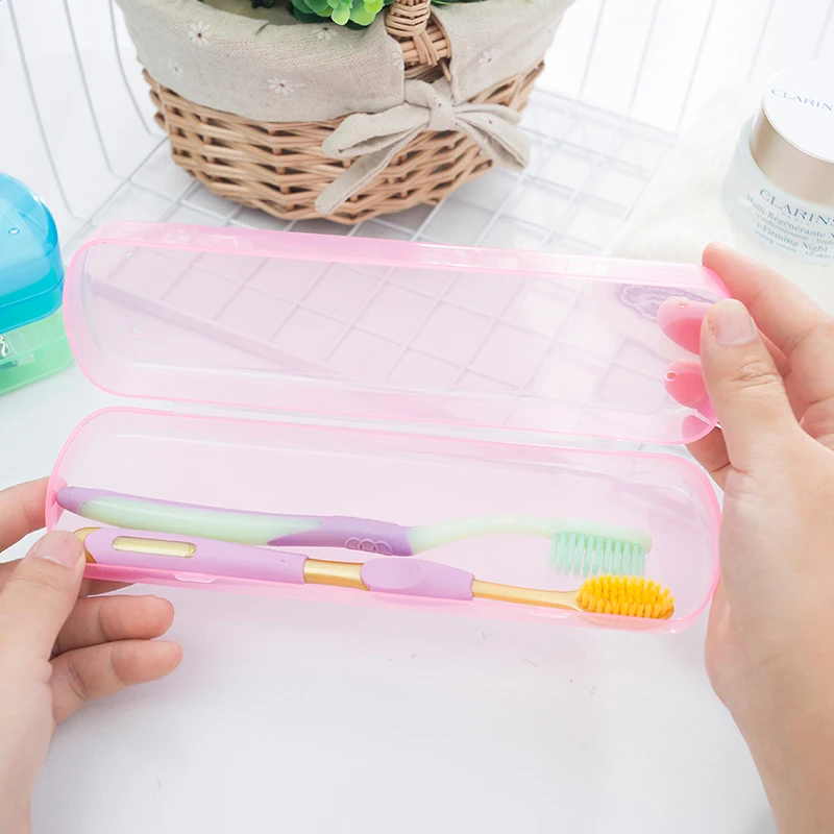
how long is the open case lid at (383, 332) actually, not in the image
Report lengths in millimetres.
Roughly 211 millimetres.

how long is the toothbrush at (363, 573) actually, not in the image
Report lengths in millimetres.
Roughly 178 millimetres.

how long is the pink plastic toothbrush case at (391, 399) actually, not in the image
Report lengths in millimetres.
Roughly 211 millimetres.

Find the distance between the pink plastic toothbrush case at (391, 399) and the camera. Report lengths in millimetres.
Around 502 millimetres.

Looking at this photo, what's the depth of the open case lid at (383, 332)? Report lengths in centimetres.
50.5 centimetres, roughly.

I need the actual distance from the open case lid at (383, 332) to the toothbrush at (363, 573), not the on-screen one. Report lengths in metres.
Roughly 0.095 metres in a straight line.

